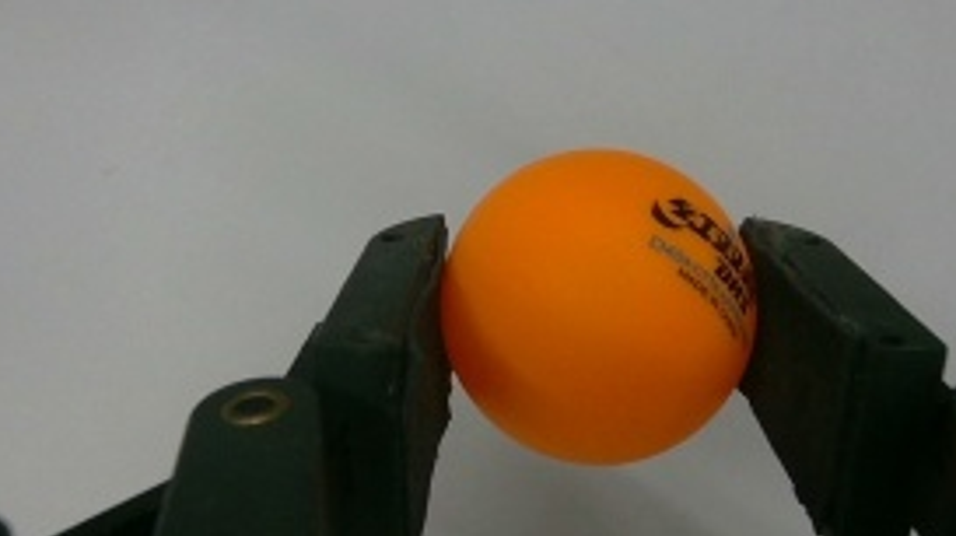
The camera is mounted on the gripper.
Query: To grasp the orange ball, what opening width is needed?
Options: 51 millimetres | 17 millimetres | 25 millimetres | 36 millimetres
Result: 36 millimetres
